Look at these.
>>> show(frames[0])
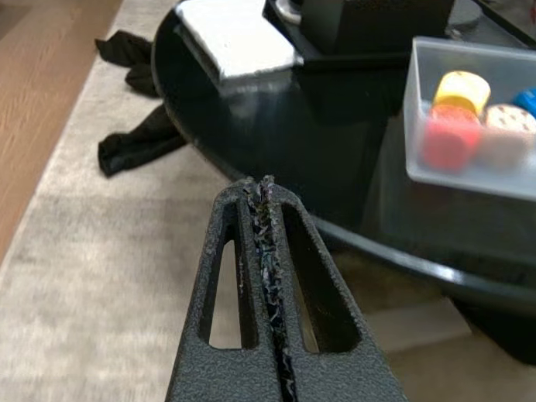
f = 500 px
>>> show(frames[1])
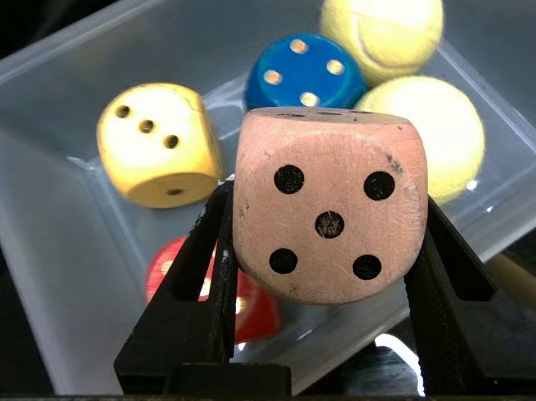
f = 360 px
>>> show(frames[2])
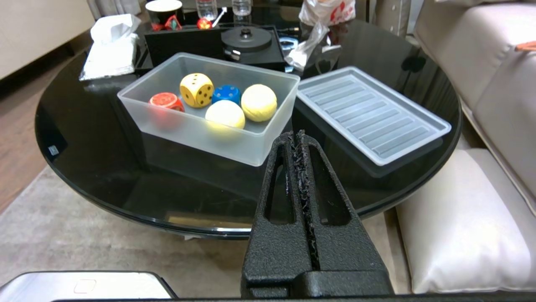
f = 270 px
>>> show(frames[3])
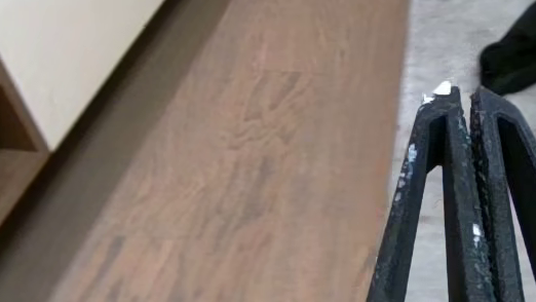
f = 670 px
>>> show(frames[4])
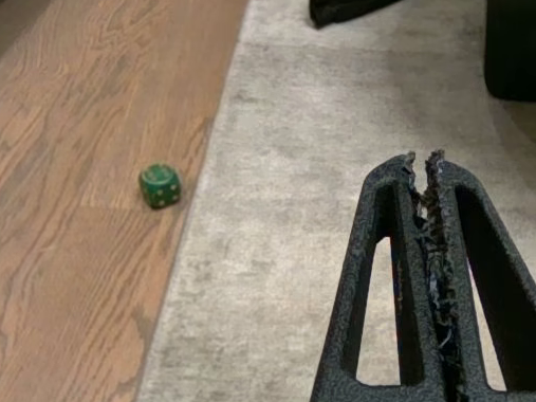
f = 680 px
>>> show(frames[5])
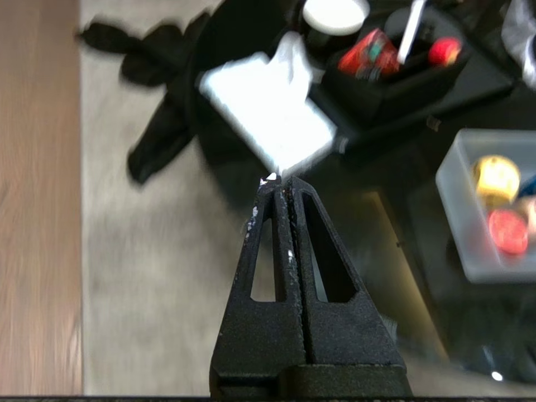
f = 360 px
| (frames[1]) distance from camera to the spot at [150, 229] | 21 cm |
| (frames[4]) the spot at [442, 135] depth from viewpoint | 114 cm |
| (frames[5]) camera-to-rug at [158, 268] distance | 85 cm |
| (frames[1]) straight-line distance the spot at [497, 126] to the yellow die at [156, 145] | 20 cm |
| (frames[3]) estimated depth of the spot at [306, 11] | 137 cm |
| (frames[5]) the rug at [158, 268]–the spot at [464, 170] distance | 66 cm |
